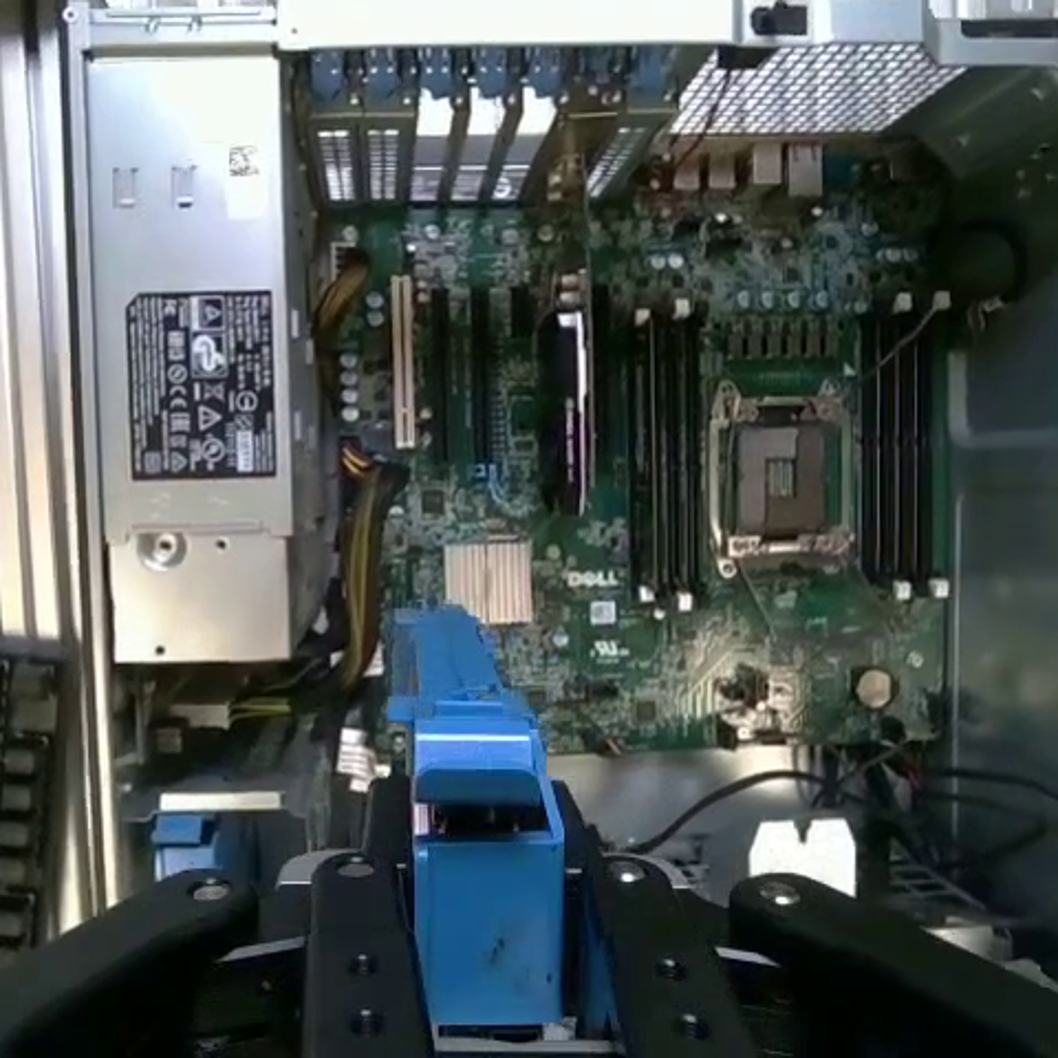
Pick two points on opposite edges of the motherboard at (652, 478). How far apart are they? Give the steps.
Physical size ≈ 29.0 cm
Edge pixels: (637, 198), (668, 748)
Apparent size = √((668 − 637)² + (748 − 198)²) = 551 px
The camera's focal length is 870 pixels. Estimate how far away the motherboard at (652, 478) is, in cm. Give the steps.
Distance = focal length × physical size ÷ apparent size = 870 × 29.0 ÷ 551 = 45.8 cm
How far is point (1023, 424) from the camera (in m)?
0.406
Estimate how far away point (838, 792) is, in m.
0.478
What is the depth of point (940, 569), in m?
0.457
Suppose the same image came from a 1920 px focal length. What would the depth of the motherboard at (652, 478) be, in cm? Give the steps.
Distance = focal length × physical size ÷ apparent size = 1920 × 29.0 ÷ 551 = 101.1 cm
